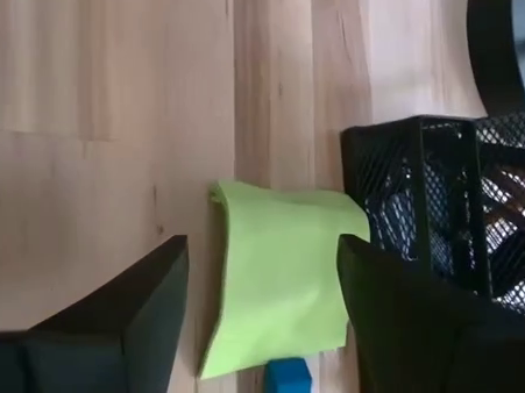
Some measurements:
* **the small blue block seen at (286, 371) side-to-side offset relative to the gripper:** Right 0.5 in
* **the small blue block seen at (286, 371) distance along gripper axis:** 0.8 in
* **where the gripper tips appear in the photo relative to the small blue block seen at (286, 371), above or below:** Above
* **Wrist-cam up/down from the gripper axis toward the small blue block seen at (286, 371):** Down
